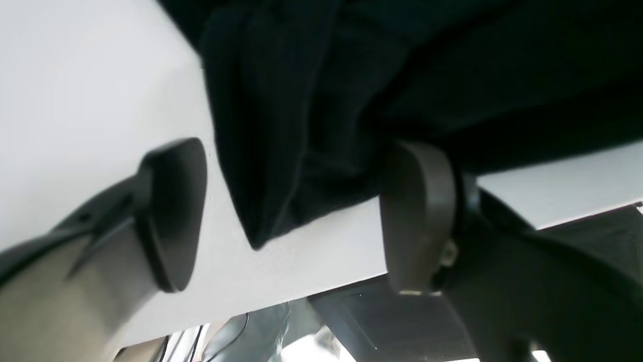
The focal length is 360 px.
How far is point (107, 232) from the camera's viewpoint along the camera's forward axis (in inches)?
2.79

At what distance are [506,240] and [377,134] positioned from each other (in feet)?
0.15

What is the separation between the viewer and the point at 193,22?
0.11m

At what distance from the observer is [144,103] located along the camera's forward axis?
4.99 inches

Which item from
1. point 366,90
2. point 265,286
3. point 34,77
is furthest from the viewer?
point 265,286

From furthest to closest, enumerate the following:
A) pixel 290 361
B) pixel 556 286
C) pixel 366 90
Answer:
1. pixel 290 361
2. pixel 366 90
3. pixel 556 286

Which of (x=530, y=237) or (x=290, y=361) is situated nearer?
(x=530, y=237)

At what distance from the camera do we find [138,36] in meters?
0.11

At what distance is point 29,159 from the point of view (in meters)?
0.15

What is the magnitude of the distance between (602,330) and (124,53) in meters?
0.14

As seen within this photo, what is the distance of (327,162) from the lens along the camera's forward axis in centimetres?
10.8

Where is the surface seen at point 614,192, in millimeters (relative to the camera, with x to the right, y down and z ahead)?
(97, 4, 123)

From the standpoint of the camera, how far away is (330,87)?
9.6cm

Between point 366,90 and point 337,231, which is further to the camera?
point 337,231

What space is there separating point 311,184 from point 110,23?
0.08m

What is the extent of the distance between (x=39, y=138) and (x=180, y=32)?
88 mm

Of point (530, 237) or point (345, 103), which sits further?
point (345, 103)

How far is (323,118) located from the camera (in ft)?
0.33

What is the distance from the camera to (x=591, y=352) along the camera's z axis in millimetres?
57

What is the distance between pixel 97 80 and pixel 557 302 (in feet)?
0.48

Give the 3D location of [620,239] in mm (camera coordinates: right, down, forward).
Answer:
(357, 71, 447)

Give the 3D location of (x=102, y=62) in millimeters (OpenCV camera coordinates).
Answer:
(-76, -41, 120)

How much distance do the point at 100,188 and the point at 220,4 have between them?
10.4 cm
